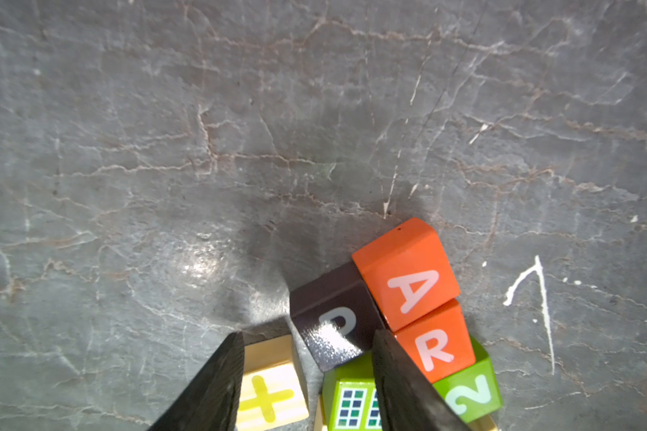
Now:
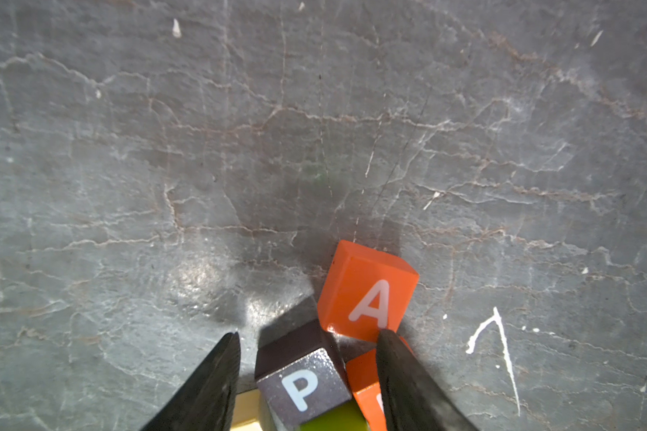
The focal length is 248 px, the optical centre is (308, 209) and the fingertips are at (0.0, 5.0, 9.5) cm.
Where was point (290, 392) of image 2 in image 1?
[327, 331]
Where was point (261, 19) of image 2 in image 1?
out of view
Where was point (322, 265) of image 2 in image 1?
[360, 202]
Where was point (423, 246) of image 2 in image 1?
[467, 185]
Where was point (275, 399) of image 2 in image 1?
[310, 339]
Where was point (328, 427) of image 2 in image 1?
[363, 371]
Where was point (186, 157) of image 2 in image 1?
[222, 75]
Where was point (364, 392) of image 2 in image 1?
[403, 334]
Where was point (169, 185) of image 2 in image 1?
[203, 107]
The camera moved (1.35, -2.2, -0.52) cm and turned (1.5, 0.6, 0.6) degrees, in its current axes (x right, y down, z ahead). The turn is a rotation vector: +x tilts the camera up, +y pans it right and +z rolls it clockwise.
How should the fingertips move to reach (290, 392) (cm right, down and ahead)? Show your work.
Same point in image 1: (327, 331)
Lens distortion: small
Corrected for the turn = (327, 331) rotated by (-1.5, -0.6, -0.6) degrees = (326, 339)
Parallax in y = 339 - 392 = -53 px
Pixels from centre = 339 - 209 = 130 px
Depth = (focal length × move down - pixels from centre × move ahead) / parallax = (248 × (-2.2) - 130 × (-0.52)) / (-53) = (-545.6 - (-67.6)) / (-53) = -478 / (-53) = 9.0 cm
Right of the camera ≈ -0.6 cm
Down from the camera ≈ 6.3 cm
Offset = (right, down, depth) - fingertips = (-0.6, 6.3, 9.0) - (0.0, 5.0, 9.5) = (-0.6, 1.3, -0.5) cm
Is that point where the fingertips would close? yes
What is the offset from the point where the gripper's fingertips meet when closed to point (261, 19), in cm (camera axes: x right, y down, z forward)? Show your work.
Same point in image 1: out of view, so can't triangulate
Depth ≈ 8.1 cm
Right of the camera ≈ -1.5 cm
Down from the camera ≈ -5.8 cm
Offset = (right, down, depth) - fingertips = (-1.5, -5.8, 8.1) - (0.0, 5.0, 9.5) = (-1.5, -10.8, -1.4) cm
Is that point where the fingertips would close? no
